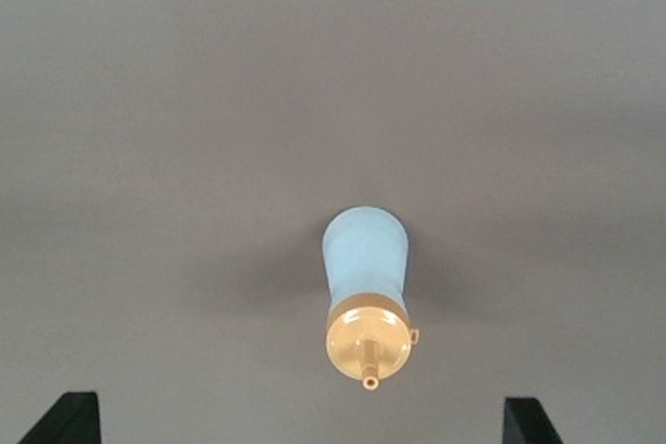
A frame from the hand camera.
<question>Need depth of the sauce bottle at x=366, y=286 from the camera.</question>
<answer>45.0 centimetres</answer>
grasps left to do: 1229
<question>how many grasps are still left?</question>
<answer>1229 grasps</answer>
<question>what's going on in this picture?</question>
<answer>a light blue bottle with a yellowish-orange spout cap stands on a plain grey surface, with two dark gripper tips at the bottom edge.</answer>
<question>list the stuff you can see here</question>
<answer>a light blue bottle with an orange-yellow cap, a grey surface and two dark gripper fingertips.</answer>
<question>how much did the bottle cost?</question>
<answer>can't tell the price from a photo.</answer>
